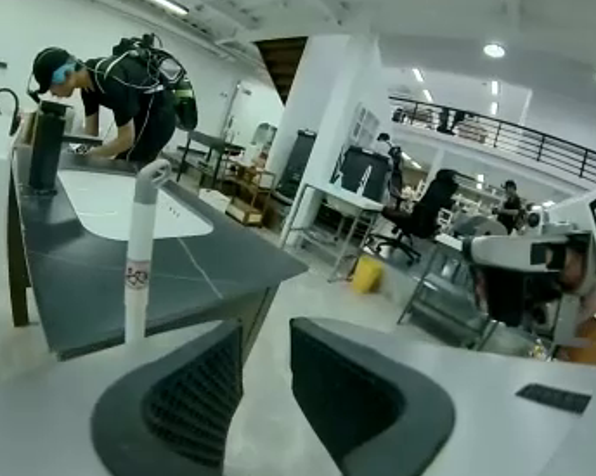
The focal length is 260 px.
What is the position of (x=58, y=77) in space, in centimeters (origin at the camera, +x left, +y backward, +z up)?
(105.6, -72.5, 68.3)

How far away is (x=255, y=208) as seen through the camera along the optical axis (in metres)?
3.043

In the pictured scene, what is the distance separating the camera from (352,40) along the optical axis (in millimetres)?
2378

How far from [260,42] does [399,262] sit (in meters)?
3.906

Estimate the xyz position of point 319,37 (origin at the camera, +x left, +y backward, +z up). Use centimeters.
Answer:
(-36.9, -289.6, 266.9)

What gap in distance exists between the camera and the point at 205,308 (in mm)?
328

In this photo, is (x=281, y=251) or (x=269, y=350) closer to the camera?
(x=281, y=251)

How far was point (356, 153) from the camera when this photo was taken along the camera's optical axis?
2.834m

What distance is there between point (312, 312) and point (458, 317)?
4.262 feet

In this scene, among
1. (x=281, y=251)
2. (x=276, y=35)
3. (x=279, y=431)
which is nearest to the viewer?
(x=281, y=251)

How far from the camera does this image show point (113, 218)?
42.2cm

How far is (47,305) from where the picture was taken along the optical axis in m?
0.196

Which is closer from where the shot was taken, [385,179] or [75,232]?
[75,232]

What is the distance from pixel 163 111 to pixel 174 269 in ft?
4.209

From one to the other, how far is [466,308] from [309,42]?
11.600 ft

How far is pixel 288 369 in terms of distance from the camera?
50.13 inches

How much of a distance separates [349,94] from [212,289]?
2.714 metres

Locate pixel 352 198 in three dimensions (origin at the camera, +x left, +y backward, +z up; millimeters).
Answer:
(-505, -2381, 357)

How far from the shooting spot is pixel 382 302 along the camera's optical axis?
2378mm

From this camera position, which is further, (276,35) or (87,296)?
(276,35)

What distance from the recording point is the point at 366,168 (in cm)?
274.6

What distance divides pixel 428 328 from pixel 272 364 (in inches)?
61.21

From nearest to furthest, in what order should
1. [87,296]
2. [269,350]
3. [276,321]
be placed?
[87,296] → [269,350] → [276,321]
